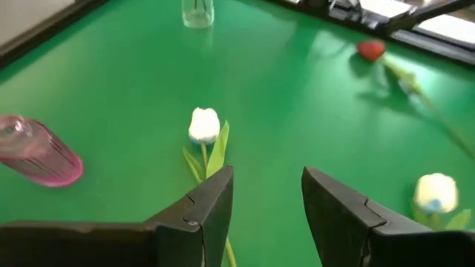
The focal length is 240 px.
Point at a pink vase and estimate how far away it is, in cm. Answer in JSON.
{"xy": [37, 151], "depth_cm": 21.3}
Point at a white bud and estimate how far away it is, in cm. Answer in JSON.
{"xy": [204, 125], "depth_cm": 29.1}
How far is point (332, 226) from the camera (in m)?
0.076
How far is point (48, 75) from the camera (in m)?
0.345
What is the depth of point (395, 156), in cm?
33.1
